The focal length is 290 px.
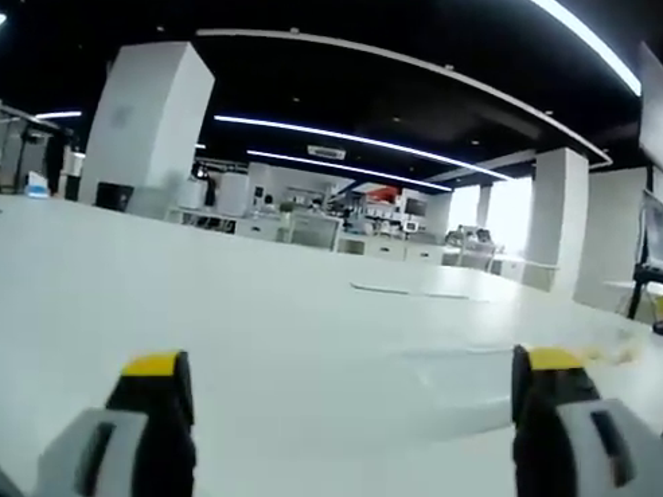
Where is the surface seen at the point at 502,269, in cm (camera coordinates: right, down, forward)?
(188.7, 27.0, 273.8)

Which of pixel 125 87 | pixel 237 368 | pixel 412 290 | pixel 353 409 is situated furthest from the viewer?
pixel 125 87

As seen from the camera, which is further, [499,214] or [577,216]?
[499,214]

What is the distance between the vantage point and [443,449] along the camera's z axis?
5.73 inches

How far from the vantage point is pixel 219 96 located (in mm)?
3794

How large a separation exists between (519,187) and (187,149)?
18.443ft

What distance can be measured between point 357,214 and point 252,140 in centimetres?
233.5

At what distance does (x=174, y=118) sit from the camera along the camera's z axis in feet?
8.169

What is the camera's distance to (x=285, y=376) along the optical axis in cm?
22.8

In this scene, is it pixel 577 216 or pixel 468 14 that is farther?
pixel 577 216

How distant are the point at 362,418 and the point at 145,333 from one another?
215 mm

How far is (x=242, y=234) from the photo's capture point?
248.7 cm

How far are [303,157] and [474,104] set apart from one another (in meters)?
3.012

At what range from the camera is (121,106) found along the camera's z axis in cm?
217.3

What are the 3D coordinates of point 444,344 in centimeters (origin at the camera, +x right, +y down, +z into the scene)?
(14.7, 13.1, 34.0)

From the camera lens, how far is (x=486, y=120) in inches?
129.88

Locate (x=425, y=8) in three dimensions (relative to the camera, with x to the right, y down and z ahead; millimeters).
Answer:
(771, -2010, 1646)

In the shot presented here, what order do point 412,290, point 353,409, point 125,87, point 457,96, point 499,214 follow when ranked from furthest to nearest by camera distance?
point 499,214 → point 457,96 → point 125,87 → point 412,290 → point 353,409

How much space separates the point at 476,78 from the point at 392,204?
268.0 cm

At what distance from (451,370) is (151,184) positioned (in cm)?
294.5

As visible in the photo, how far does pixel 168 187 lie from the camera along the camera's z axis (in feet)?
8.956

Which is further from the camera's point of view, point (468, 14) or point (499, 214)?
point (499, 214)

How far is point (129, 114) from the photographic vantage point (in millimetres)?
2195
